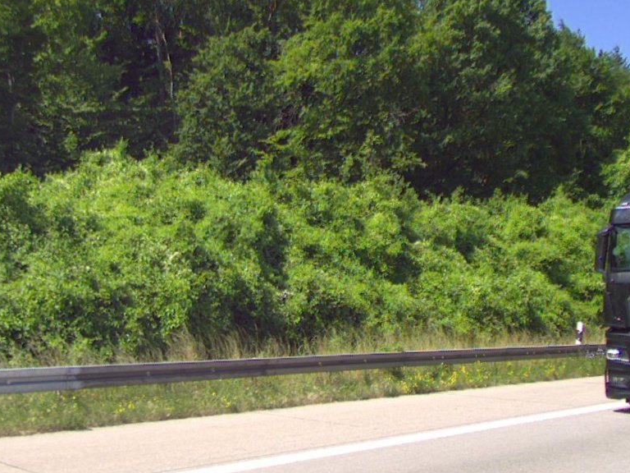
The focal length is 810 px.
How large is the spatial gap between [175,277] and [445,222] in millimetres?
14914

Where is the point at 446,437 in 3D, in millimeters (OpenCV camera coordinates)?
(1527, 2306, 10013)

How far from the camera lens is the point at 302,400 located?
1340 centimetres

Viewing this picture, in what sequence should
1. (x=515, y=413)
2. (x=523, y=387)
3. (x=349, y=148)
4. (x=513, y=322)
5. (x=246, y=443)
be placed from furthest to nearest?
(x=349, y=148), (x=513, y=322), (x=523, y=387), (x=515, y=413), (x=246, y=443)

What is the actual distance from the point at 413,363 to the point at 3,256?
834cm

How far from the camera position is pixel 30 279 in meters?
14.1

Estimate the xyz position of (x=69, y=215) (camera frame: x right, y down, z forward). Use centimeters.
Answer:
(-558, -51, 1809)

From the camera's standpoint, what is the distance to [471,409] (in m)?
13.0

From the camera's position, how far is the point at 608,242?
47.5 ft

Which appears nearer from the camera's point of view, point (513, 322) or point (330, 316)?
point (330, 316)

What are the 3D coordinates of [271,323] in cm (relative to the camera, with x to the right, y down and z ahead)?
(-100, 191, 1870)

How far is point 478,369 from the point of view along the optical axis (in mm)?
18321

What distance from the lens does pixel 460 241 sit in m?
30.3

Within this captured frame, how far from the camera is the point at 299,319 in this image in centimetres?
1947

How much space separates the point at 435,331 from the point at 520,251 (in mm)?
12096

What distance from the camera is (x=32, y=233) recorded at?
1726cm

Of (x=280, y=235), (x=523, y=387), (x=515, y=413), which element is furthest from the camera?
(x=280, y=235)

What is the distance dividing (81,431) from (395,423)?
4208 millimetres

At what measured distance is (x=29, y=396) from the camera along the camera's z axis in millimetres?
10238

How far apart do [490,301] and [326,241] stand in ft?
17.9

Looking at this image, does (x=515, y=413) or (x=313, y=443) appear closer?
(x=313, y=443)

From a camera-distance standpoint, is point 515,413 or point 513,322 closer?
point 515,413

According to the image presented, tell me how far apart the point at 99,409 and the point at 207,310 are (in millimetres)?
5975
